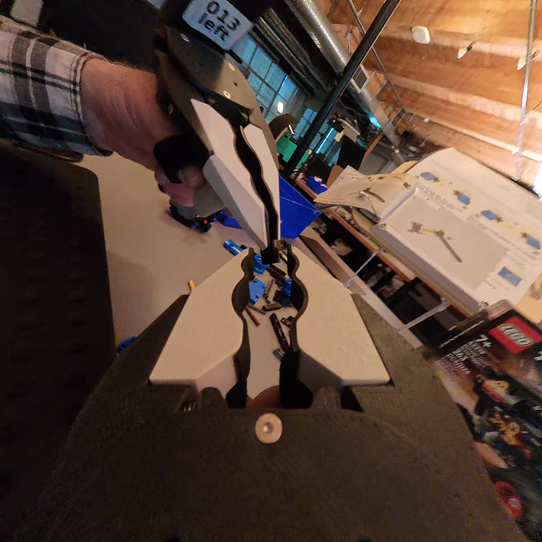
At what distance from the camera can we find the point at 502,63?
3368 millimetres

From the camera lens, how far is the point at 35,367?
0.442 ft

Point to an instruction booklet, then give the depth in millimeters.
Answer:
(439,234), 405 millimeters

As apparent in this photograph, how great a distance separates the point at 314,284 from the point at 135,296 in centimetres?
20.6

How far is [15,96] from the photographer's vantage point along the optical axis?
0.177 meters

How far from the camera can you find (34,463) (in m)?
0.109

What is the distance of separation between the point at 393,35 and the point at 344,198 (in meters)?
5.669

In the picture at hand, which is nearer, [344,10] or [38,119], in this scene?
[38,119]

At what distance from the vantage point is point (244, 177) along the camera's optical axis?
147 millimetres

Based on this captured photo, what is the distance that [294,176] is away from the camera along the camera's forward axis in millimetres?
2413

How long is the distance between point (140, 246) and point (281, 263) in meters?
0.272

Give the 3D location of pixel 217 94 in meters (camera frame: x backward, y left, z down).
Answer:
(-0.157, 0.037, -0.121)

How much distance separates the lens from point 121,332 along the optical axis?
19.7 cm

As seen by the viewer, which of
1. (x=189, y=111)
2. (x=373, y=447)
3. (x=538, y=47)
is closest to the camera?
(x=373, y=447)

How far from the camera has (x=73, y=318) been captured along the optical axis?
0.167m

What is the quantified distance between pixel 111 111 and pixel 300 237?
58.3cm

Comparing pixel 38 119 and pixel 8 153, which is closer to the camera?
pixel 38 119

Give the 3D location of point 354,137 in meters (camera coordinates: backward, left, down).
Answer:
(-2.305, -0.846, -1.349)
